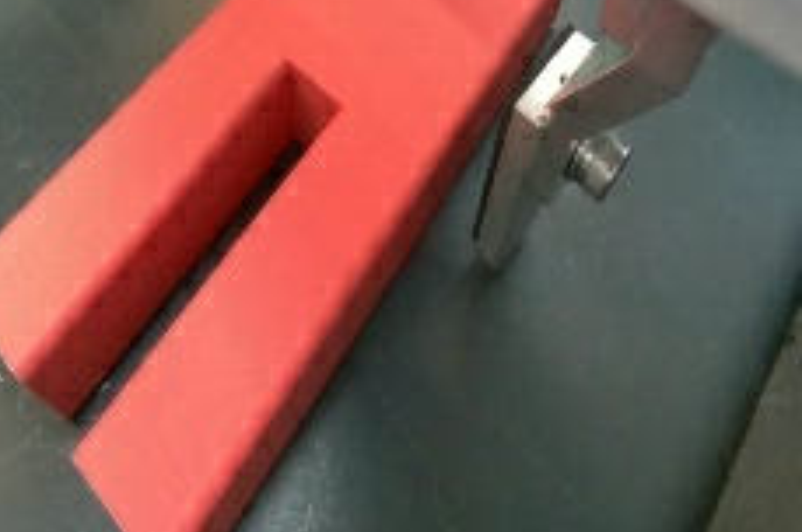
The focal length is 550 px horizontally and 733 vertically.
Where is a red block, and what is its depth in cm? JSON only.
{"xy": [390, 33], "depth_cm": 13.4}
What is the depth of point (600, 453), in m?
0.119
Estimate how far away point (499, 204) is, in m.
0.126
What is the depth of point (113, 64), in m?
0.161
